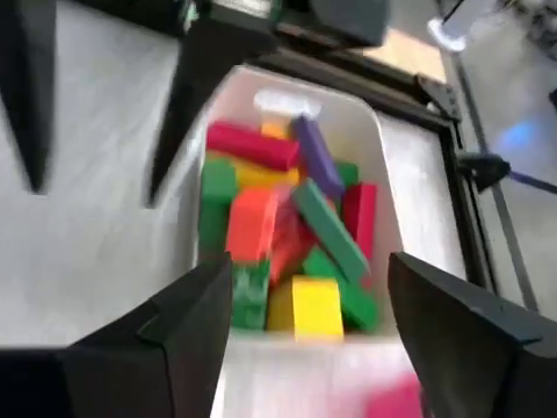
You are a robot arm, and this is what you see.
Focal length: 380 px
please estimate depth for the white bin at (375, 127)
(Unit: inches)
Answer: The white bin at (375, 127) sits 12.2 in from the camera.
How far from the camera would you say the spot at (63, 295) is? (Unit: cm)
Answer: The distance between the lens and the spot at (63, 295) is 24.0 cm.
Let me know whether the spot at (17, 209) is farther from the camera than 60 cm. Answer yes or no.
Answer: no
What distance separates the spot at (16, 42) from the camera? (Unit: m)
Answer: From where the picture was taken, the spot at (16, 42) is about 0.110 m away.
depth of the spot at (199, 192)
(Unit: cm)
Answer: Measured from the camera, the spot at (199, 192) is 24.8 cm away.
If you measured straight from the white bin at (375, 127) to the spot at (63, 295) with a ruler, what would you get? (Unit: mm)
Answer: Measured in 3D, the distance from the white bin at (375, 127) to the spot at (63, 295) is 261 mm.
